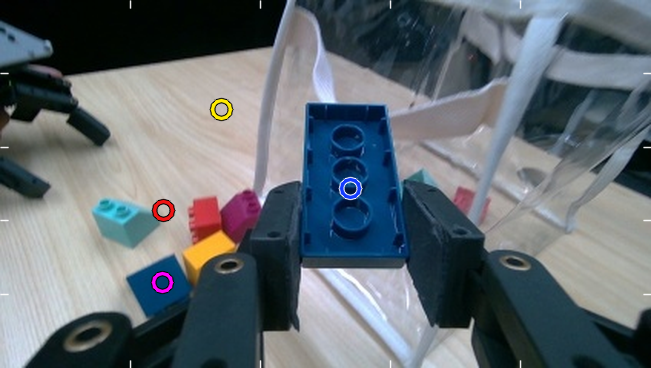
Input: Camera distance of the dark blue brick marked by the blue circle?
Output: 0.097 m
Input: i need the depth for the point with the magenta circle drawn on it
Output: 0.218 m
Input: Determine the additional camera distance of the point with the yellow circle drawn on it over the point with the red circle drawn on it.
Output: 0.160 m
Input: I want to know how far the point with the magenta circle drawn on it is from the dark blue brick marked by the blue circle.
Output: 0.178 m
